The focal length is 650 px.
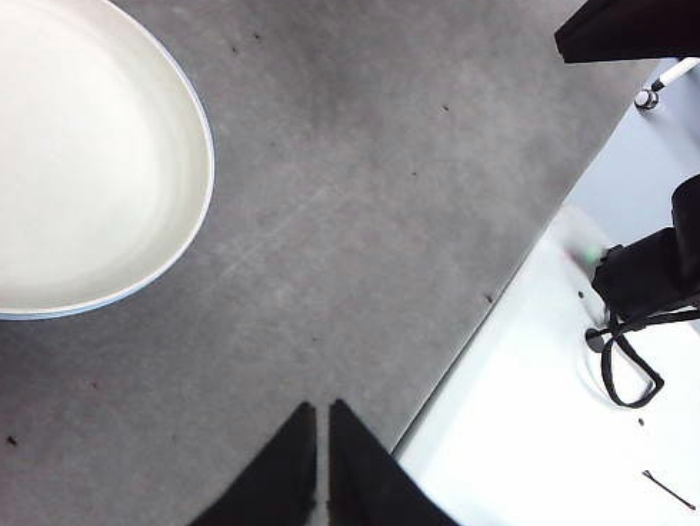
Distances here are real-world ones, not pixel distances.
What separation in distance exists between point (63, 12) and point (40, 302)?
15.5cm

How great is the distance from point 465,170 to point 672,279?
17.1 cm

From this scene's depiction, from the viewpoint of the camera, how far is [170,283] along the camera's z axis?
35.5 cm

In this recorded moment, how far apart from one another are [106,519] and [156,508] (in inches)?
0.92

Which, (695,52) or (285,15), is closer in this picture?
(695,52)

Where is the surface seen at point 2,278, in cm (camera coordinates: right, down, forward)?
(-14.8, 0.6, 27.2)

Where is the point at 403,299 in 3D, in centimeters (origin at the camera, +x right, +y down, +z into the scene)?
(3.6, 2.4, 43.6)

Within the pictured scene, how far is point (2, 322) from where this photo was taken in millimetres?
303

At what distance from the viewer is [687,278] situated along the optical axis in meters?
0.475

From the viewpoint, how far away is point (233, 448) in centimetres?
34.0

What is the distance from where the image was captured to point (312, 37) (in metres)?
0.479

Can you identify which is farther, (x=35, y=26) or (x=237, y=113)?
(x=237, y=113)

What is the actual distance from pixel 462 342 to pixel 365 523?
1.232 ft

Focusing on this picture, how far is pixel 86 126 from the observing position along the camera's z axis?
32.2 cm

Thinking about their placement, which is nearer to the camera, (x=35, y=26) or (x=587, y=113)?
(x=35, y=26)

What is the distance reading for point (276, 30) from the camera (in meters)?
0.462

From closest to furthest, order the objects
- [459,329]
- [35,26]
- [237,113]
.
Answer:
[35,26] → [237,113] → [459,329]

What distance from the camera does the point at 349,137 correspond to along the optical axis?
0.463 metres

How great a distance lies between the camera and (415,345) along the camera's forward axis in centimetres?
42.6

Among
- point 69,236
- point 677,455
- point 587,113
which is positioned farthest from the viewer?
point 587,113

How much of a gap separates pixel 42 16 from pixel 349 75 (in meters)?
0.226

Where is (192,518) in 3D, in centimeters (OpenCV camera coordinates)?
(-7.8, 12.5, 31.7)

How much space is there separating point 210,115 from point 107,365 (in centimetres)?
17.2
